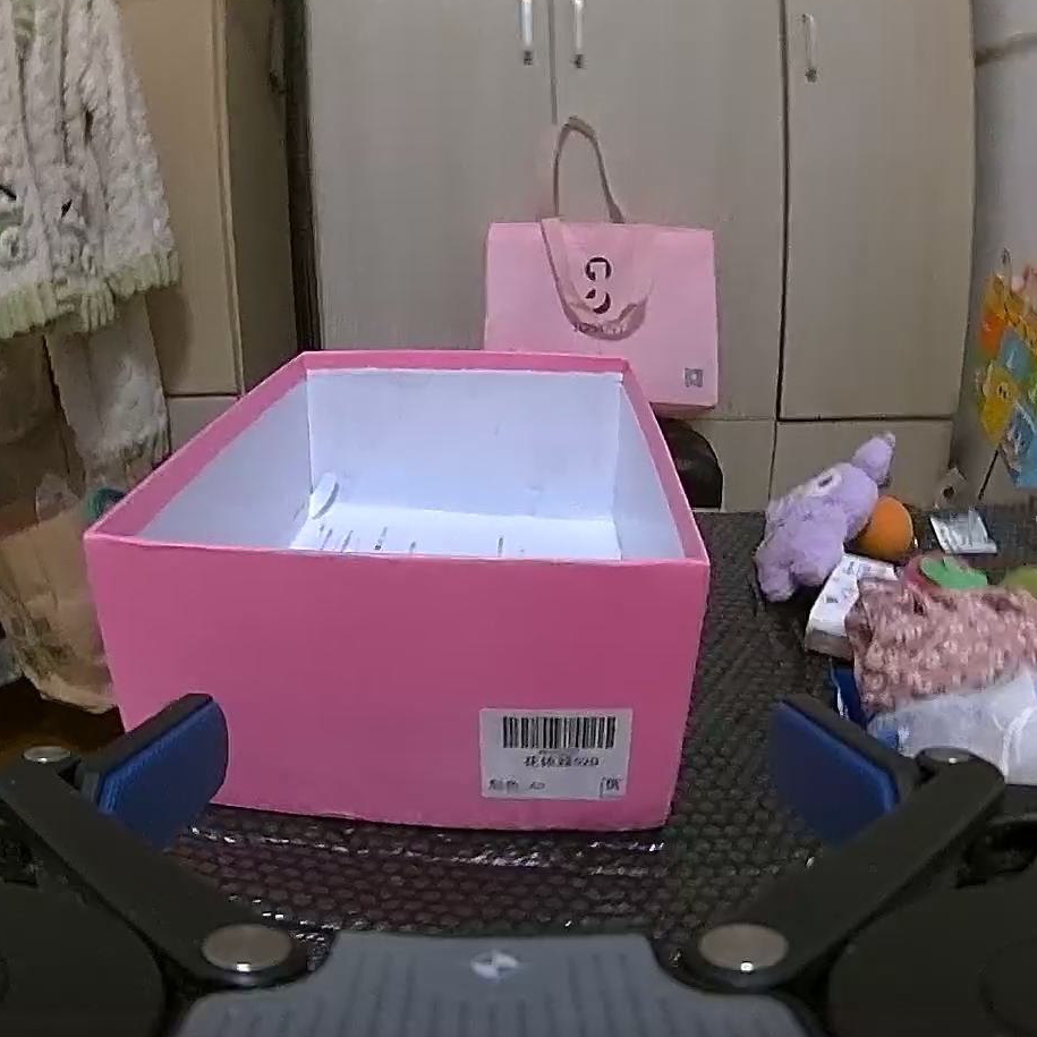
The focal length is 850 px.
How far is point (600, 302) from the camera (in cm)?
111.0
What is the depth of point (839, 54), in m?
1.077
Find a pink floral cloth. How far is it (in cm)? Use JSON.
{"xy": [916, 642], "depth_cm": 31.4}
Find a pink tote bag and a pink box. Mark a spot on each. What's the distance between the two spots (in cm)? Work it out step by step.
Pink tote bag: at (620, 288), depth ~ 110.9 cm
Pink box: at (431, 579), depth ~ 25.6 cm
Gap across the image ~ 37.0 cm
Depth gap = 110.9 - 25.6 = 85.3 cm
Straight-line distance = sqrt(gap across the image**2 + depth gap**2) = sqrt(37.0**2 + 85.3**2) = 93.0 cm
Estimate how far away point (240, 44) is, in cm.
122.6
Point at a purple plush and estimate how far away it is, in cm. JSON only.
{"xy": [821, 513], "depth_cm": 45.1}
